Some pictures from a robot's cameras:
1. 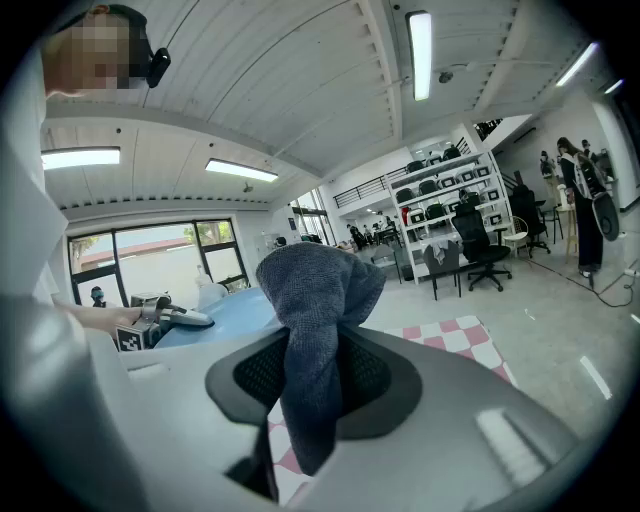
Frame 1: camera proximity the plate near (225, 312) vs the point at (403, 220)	the plate near (225, 312)
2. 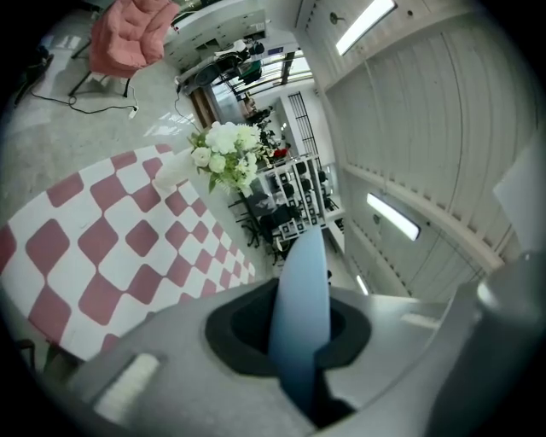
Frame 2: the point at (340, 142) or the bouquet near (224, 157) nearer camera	the bouquet near (224, 157)
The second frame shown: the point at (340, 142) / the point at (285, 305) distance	12 feet
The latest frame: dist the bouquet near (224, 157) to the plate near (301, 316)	1 foot
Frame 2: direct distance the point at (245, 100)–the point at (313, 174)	16 feet
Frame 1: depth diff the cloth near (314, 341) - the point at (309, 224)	-17 feet
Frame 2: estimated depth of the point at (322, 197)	10 feet
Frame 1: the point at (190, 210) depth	8 feet
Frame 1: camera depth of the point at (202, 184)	8 feet
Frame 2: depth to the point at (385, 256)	8 feet
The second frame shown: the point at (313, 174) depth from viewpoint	9 feet
